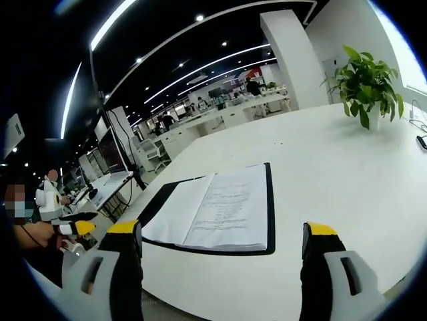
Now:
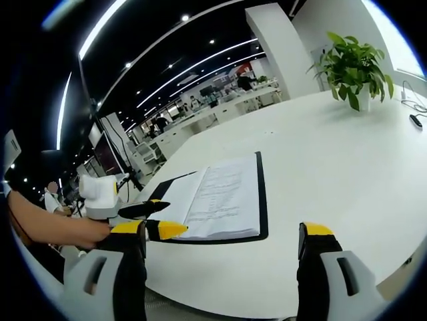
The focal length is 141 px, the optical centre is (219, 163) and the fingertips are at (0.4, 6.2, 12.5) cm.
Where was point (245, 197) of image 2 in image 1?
[254, 209]
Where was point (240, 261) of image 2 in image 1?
[246, 274]
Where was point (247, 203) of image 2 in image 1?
[255, 216]
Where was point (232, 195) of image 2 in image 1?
[240, 206]
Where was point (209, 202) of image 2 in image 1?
[216, 212]
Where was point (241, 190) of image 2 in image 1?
[250, 202]
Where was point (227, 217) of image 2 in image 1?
[235, 229]
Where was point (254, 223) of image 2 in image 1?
[262, 237]
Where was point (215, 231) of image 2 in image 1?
[222, 243]
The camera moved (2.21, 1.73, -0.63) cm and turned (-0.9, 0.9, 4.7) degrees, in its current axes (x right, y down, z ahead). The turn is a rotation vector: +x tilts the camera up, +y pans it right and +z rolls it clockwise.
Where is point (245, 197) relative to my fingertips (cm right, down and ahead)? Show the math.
Match in image 1: (254, 209)
Lens distortion: too large to triangulate
Depth ~ 30.7 cm
Right of the camera ~ 6.0 cm
Down from the camera ~ 7.6 cm
Offset = (right, down, depth) - fingertips = (6.0, 7.6, 30.7) - (0.4, 6.2, 12.5) = (5.6, 1.4, 18.2) cm
Is that point where the fingertips would close? no
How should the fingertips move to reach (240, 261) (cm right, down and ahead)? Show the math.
Match in image 1: (246, 274)
Lens distortion: too large to triangulate
Depth ~ 19.1 cm
Right of the camera ~ 3.6 cm
Down from the camera ~ 16.3 cm
Offset = (right, down, depth) - fingertips = (3.6, 16.3, 19.1) - (0.4, 6.2, 12.5) = (3.2, 10.1, 6.6) cm
Is that point where the fingertips would close? no
